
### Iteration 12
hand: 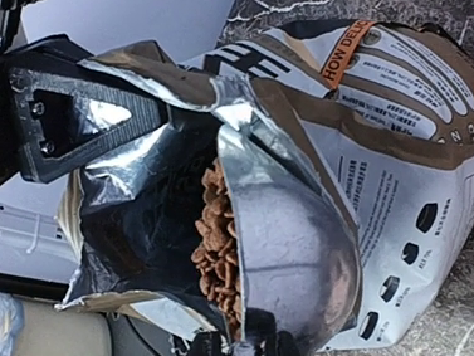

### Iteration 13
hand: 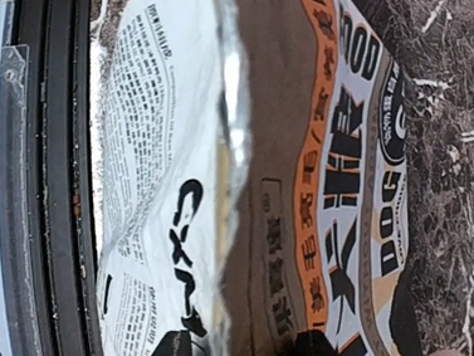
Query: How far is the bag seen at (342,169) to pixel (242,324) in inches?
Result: Close to 3.2 inches.
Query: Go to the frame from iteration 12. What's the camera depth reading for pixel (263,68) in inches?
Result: The depth is 8.9 inches.
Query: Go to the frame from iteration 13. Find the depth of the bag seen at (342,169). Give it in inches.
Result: It's 5.8 inches away.
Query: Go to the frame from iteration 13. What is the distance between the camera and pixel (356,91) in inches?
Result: Pixel (356,91) sits about 6.1 inches away.
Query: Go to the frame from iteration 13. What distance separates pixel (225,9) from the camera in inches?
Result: Somewhere near 3.1 inches.
